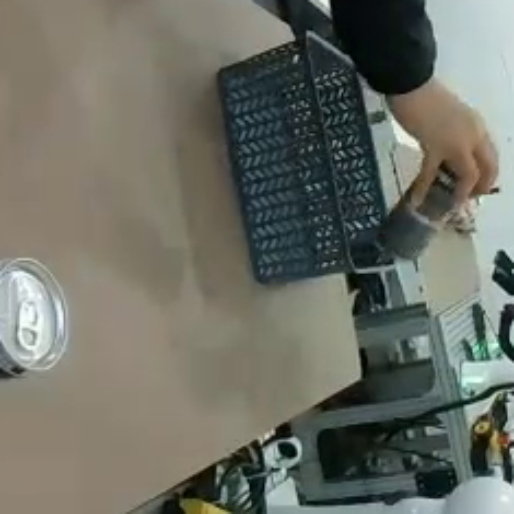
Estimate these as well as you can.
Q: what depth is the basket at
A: approximately 931 millimeters
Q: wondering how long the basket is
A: approximately 288 millimeters
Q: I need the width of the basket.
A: approximately 172 millimeters
